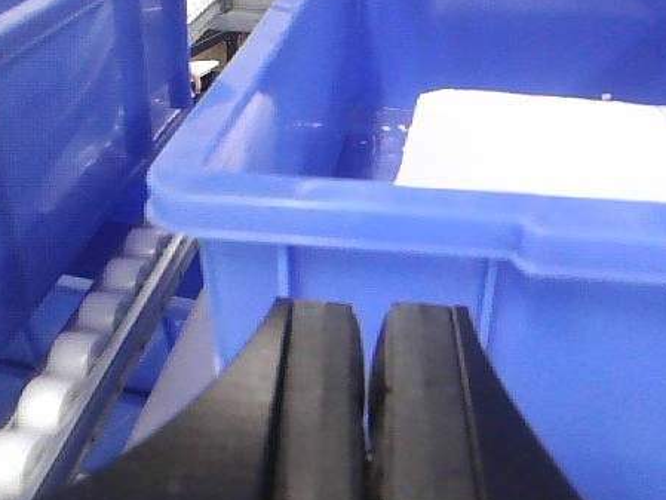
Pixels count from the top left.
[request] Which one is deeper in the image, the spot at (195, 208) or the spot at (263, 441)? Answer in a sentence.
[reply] I'd go with the spot at (195, 208).
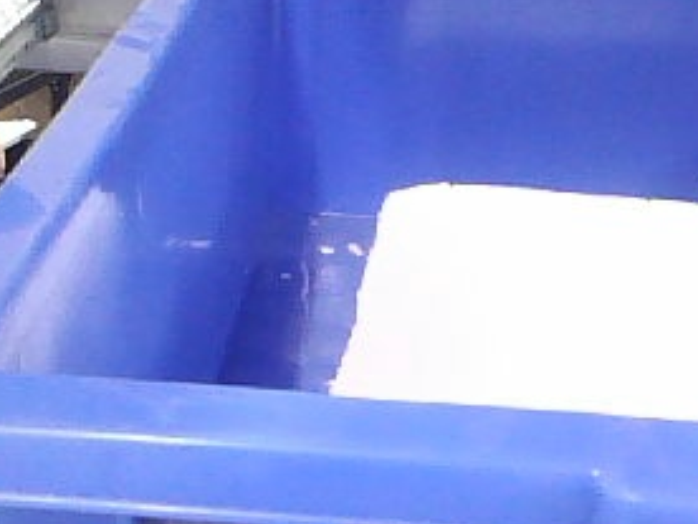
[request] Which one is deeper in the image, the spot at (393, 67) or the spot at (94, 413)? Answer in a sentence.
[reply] I'd go with the spot at (393, 67).
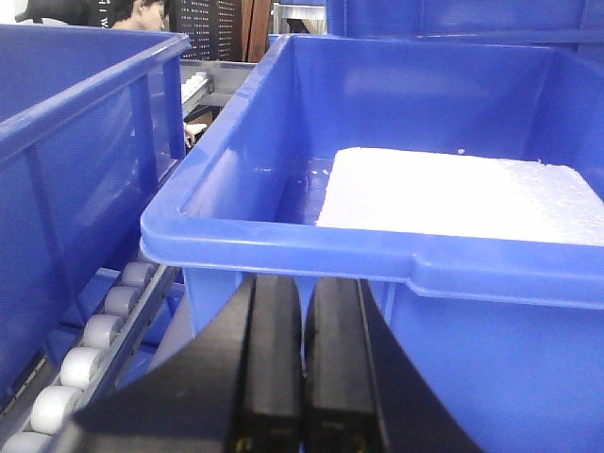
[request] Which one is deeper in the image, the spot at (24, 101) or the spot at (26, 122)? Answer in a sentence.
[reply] I'd go with the spot at (24, 101).
